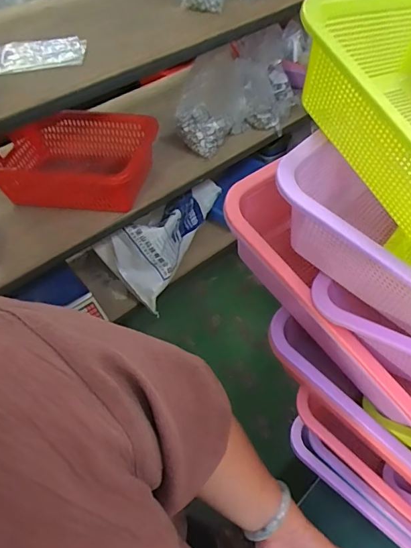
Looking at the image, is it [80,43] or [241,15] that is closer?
[80,43]

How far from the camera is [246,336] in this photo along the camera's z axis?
1.56 m

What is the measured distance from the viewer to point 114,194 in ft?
3.76

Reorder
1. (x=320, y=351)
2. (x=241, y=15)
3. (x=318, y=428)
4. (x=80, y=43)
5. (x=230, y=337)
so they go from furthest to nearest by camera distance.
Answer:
1. (x=230, y=337)
2. (x=241, y=15)
3. (x=80, y=43)
4. (x=318, y=428)
5. (x=320, y=351)

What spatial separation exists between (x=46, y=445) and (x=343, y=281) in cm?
26.5

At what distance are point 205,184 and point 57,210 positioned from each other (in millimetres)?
572

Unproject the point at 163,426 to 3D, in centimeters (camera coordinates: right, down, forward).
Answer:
(-2.4, 8.9, 23.5)

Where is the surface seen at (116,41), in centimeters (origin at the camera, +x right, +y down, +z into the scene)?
(-22.3, -59.0, 110.7)

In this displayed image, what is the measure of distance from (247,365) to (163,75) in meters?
1.21

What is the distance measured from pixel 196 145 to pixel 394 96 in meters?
1.01

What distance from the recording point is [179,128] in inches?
53.18

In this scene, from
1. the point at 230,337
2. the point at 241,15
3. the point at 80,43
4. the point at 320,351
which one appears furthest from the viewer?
the point at 230,337

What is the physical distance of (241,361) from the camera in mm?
1506

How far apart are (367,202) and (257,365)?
1.13 m

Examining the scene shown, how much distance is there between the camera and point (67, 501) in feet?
0.56

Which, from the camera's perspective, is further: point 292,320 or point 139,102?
point 139,102

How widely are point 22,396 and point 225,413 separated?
0.24 m

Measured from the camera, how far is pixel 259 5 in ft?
4.04

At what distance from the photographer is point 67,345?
0.18 meters

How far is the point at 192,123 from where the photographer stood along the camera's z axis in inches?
53.23

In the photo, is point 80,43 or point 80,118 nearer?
point 80,43

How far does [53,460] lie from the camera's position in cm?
16.6

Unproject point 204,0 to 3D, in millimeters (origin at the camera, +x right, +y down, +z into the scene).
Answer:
(2, -732, 1152)
